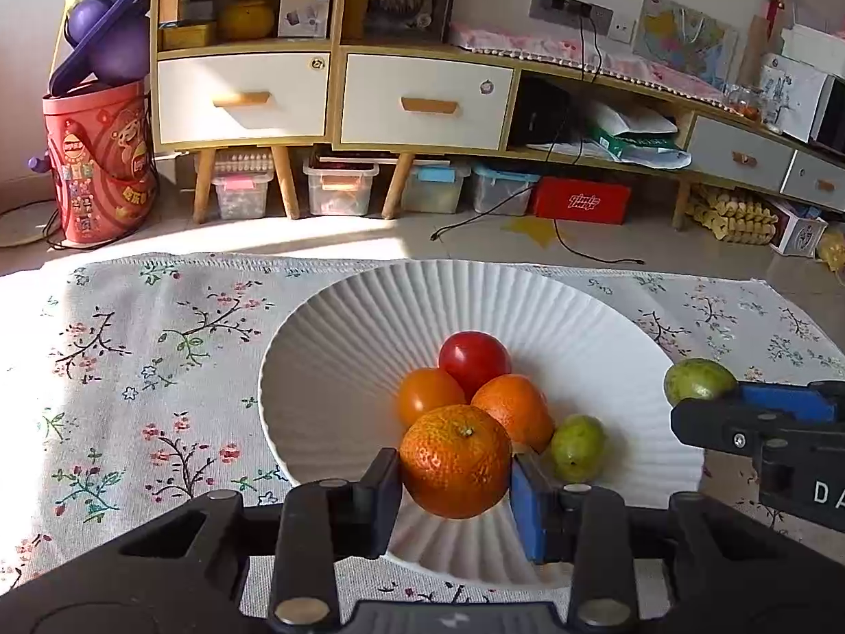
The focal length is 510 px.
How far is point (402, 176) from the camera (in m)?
1.106
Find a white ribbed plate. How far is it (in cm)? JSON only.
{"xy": [338, 360], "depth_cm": 24.5}
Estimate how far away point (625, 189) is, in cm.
128.7
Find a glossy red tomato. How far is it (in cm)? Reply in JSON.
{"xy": [471, 357], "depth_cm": 24.5}
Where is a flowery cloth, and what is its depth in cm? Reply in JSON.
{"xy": [86, 401], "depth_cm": 21.8}
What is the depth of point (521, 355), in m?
0.287
